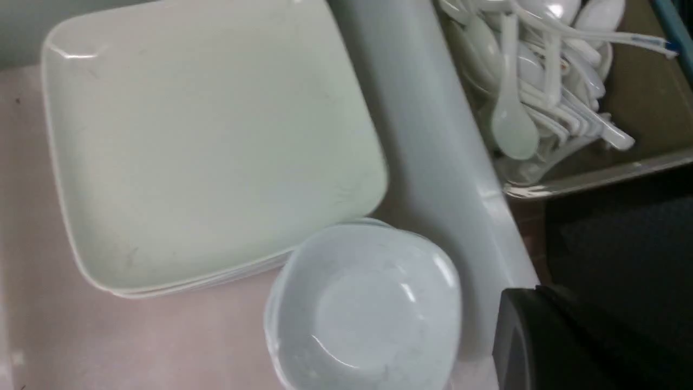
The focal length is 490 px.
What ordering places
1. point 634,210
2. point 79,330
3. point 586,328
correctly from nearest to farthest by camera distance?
1. point 586,328
2. point 79,330
3. point 634,210

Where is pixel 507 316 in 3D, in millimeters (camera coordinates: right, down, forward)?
(36, 26, 110)

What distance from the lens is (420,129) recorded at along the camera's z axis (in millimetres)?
384

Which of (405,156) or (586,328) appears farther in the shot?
(405,156)

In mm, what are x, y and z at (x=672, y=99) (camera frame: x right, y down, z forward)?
(296, -93, 447)

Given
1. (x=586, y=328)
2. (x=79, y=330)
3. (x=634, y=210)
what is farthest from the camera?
(x=634, y=210)

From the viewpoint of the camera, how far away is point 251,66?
0.43 m

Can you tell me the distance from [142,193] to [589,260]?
0.41 m

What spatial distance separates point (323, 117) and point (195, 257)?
6.05 inches

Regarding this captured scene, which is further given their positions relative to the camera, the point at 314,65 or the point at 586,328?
the point at 314,65

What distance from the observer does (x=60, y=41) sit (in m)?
0.39

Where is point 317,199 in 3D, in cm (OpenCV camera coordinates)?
(-2.4, -0.1, 38.7)

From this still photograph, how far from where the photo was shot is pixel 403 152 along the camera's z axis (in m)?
0.42

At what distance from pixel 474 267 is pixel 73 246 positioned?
28.3 centimetres

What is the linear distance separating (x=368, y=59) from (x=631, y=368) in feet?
1.31

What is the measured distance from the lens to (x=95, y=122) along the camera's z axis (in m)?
0.39

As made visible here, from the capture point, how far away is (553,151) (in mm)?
445

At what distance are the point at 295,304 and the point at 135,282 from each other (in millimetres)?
116

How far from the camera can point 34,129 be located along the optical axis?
450mm

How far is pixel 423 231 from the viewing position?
393 mm

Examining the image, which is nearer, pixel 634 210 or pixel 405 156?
pixel 405 156

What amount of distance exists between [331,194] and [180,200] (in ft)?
0.39

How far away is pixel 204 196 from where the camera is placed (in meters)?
0.38
